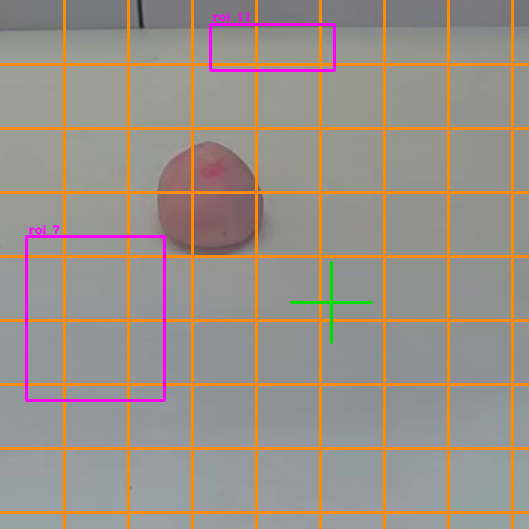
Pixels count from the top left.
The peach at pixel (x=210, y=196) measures 6 cm across.
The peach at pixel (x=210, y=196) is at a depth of 40 cm.
